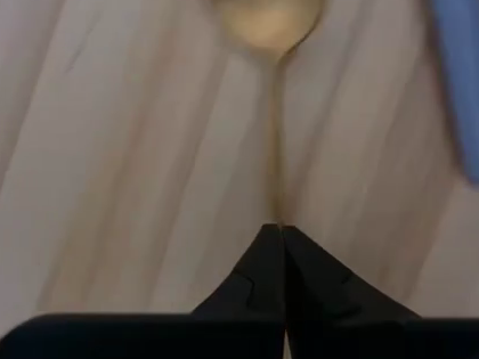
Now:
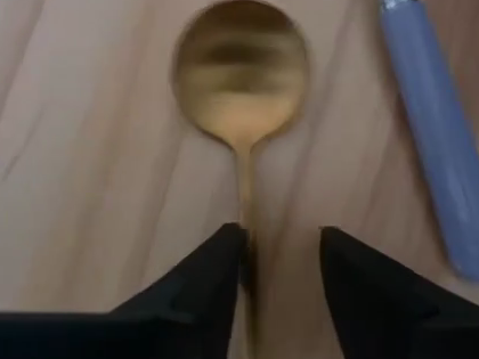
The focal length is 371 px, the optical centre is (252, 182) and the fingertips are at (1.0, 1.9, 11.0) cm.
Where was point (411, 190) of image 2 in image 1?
[433, 102]
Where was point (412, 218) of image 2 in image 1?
[432, 130]
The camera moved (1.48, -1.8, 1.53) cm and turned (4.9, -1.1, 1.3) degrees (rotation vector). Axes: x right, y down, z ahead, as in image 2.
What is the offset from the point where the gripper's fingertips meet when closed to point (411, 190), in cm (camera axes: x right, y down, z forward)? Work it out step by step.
In image 1: (433, 102)
Lens distortion: small
With the camera's turn undone = (433, 102) rotated by (-4.9, 1.1, -1.3) degrees = (438, 130)
Shift in y = 130 - 190 = -60 px
Pixels from centre = 130 - 182 = -52 px
Depth = (focal length * move down - pixels from centre * move ahead) / shift = (371 * (-1.8) - (-52) * 1.53) / (-60) = (-667.8 - (-79.56)) / (-60) = -588.24 / (-60) = 9.8 cm
Right of the camera = (x - centre x) * depth / focal length = (411 - 252) * 9.8 / 371 = 4.2 cm
Down from the camera = (y - centre y) * depth / focal length = (190 - 182) * 9.8 / 371 = 0.2 cm
From the fingertips = (right, down, depth) - fingertips = (4.2, 0.2, 9.8) - (1.0, 1.9, 11.0) = (3.2, -1.7, -1.2) cm
Between the fingers? no
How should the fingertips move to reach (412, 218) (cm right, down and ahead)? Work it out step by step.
In image 1: (432, 130)
Lens distortion: small
With the camera's turn undone = (432, 130) rotated by (-4.9, 1.1, -1.3) degrees = (438, 158)
Shift in y = 158 - 218 = -60 px
Pixels from centre = 158 - 182 = -24 px
Depth = (focal length * move down - pixels from centre * move ahead) / shift = (371 * (-1.8) - (-24) * 1.53) / (-60) = (-667.8 - (-36.72)) / (-60) = -631.08 / (-60) = 10.5 cm
Right of the camera = (x - centre x) * depth / focal length = (412 - 252) * 10.5 / 371 = 4.5 cm
Down from the camera = (y - centre y) * depth / focal length = (218 - 182) * 10.5 / 371 = 1.0 cm
From the fingertips = (right, down, depth) - fingertips = (4.5, 1.0, 10.5) - (1.0, 1.9, 11.0) = (3.5, -0.9, -0.5) cm
Between the fingers? maybe
